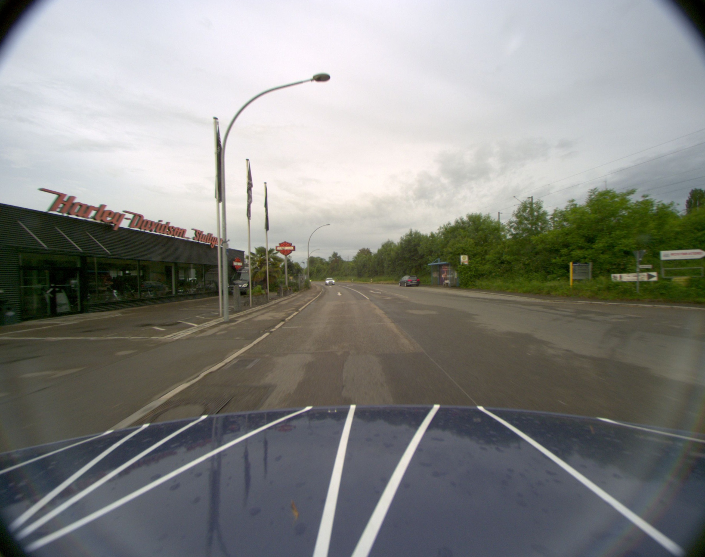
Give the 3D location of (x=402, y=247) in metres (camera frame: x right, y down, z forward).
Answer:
(8.53, -5.94, 43.44)

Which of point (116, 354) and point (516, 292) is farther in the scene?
point (516, 292)

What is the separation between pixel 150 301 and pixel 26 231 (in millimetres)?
7444

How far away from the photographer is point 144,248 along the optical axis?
567 inches

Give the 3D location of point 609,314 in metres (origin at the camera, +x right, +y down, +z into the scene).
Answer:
(9.37, 1.21, 9.08)

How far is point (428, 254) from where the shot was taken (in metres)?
37.9

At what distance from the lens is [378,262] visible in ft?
191

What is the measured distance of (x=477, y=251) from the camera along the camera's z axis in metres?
25.6

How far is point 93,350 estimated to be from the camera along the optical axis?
19.6ft

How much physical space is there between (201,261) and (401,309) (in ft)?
53.0

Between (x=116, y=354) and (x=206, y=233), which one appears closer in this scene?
(x=116, y=354)

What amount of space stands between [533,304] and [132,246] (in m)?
21.5

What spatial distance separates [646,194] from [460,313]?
13.9 metres

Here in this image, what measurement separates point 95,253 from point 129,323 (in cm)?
537

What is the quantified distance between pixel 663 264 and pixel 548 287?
5985mm

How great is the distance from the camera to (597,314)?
352 inches

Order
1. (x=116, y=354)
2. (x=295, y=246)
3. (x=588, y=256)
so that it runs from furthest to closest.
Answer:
(x=295, y=246), (x=588, y=256), (x=116, y=354)

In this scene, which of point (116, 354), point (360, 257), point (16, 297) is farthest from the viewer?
point (360, 257)

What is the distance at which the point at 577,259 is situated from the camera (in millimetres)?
16240

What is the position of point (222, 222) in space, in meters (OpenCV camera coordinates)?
(-4.60, -2.03, 8.65)

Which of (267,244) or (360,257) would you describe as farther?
(360,257)

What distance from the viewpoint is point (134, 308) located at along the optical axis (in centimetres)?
1371

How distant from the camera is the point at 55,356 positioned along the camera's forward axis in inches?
218
